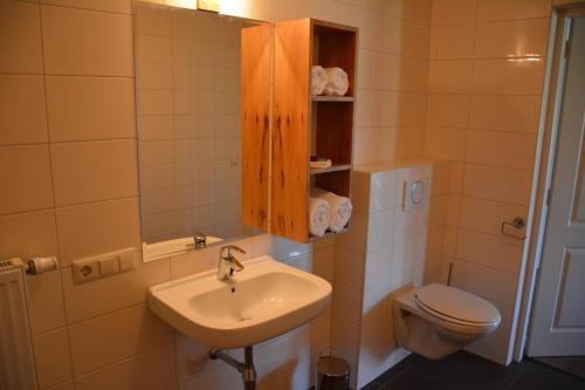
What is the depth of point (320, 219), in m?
1.932
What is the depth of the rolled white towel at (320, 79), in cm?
184.0
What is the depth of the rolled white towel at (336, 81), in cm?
191.3
